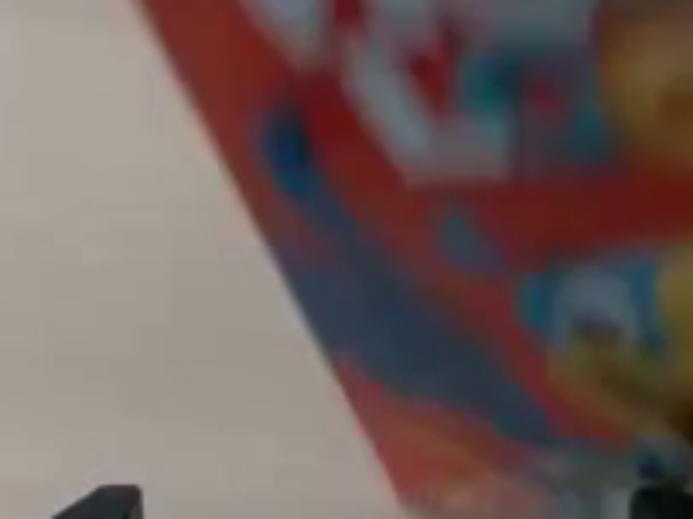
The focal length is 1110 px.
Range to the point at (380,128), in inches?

2.9 inches from the camera.

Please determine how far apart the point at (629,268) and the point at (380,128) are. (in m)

Around 0.020 meters, point to point.

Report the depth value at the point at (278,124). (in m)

0.078 meters or so.

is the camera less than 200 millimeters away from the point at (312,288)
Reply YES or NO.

YES

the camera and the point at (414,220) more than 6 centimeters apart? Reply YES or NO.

YES

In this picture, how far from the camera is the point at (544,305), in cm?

It's roughly 8.7 centimeters from the lens.

